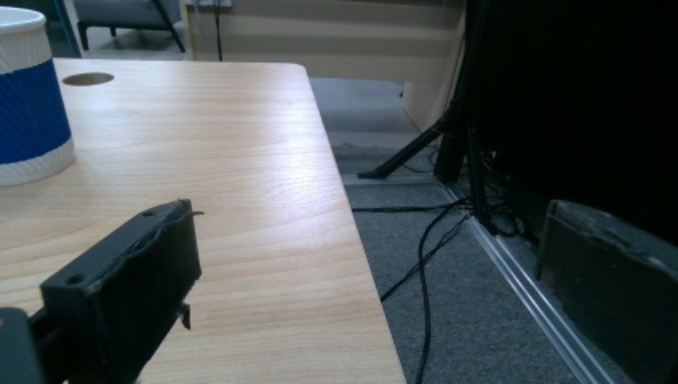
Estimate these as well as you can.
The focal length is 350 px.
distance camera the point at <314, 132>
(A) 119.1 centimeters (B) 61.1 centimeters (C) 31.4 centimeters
C
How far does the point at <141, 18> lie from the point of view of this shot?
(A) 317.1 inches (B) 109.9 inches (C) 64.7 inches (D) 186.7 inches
B
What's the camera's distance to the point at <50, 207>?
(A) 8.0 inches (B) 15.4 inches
A
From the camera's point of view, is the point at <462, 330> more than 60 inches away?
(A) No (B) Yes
A
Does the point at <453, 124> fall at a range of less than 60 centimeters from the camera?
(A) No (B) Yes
A
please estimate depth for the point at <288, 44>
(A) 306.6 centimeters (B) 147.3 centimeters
B
